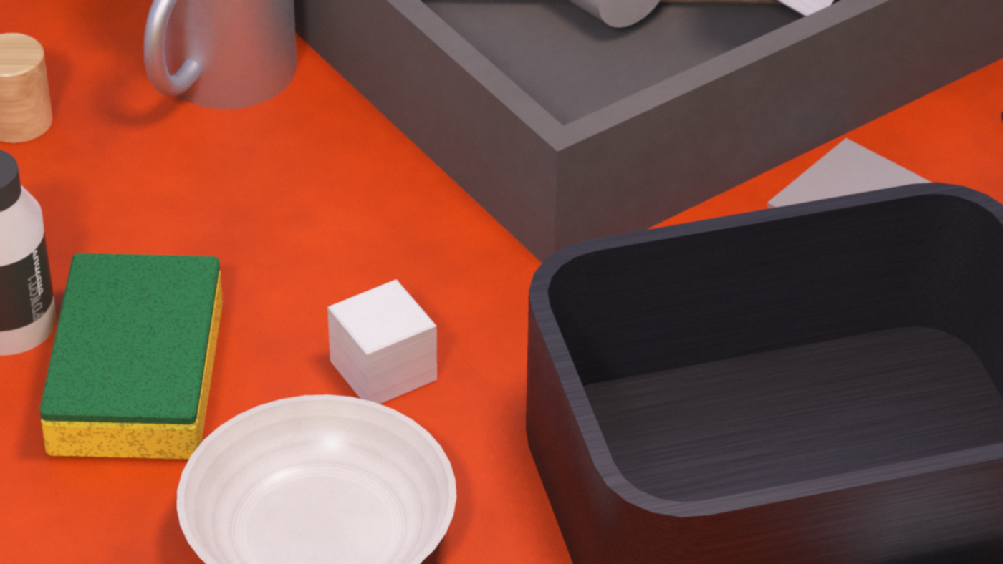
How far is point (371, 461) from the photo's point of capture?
116.7cm

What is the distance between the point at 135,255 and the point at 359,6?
18.3 centimetres

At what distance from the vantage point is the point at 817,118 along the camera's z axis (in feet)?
4.350

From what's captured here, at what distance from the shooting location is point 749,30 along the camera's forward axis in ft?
4.608

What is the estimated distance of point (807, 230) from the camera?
1.183 metres

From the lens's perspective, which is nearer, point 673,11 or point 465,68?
point 465,68

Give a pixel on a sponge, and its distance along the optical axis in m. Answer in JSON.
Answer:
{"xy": [132, 356], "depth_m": 1.186}

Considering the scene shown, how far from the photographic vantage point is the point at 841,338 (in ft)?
4.052

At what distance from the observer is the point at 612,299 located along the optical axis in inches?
46.45

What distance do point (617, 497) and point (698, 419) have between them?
14.9cm

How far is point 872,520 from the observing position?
107.5cm

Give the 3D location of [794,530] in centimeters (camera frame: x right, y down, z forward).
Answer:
(11.6, 9.8, 106.6)

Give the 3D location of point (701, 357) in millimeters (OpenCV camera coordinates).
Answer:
(90, 34, 1219)

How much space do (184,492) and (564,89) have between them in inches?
13.51

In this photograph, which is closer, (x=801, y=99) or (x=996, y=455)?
(x=996, y=455)

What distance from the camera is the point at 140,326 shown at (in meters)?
1.200

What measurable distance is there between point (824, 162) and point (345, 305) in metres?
0.269

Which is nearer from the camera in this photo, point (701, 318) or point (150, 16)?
point (701, 318)

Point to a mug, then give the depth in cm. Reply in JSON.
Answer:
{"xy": [221, 50], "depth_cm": 133.3}
